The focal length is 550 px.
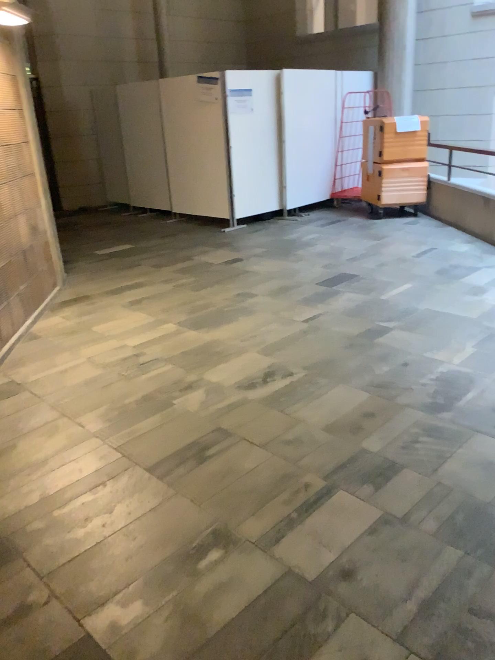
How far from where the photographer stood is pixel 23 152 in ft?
13.5

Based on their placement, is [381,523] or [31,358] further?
[31,358]

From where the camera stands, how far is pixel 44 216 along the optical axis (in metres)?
4.82

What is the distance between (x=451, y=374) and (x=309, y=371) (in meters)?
0.80

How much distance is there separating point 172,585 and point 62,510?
0.63m

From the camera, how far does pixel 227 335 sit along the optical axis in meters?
3.85

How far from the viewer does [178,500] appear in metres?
2.22

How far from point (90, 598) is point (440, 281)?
3.82 meters

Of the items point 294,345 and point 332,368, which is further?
point 294,345

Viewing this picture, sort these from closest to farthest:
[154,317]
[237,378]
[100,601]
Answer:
[100,601] < [237,378] < [154,317]

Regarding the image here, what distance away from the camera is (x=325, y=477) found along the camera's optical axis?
2312 millimetres

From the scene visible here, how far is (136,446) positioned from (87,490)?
36 cm

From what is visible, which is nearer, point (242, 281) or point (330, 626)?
point (330, 626)

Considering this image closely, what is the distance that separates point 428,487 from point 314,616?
2.55 ft

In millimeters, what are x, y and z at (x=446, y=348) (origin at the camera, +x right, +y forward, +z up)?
(1256, 3447, -159)

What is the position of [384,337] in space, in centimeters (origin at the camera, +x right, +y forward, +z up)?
(92, 364, -10)

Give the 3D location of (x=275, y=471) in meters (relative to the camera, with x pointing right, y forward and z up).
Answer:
(0.13, 2.37, -0.64)

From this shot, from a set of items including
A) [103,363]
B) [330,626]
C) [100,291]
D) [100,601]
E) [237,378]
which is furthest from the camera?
[100,291]

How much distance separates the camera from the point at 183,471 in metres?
2.40

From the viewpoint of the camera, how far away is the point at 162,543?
78.6 inches

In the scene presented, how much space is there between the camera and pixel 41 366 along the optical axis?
11.6 ft

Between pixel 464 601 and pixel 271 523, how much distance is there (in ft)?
2.28

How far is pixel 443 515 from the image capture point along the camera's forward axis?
6.72 ft
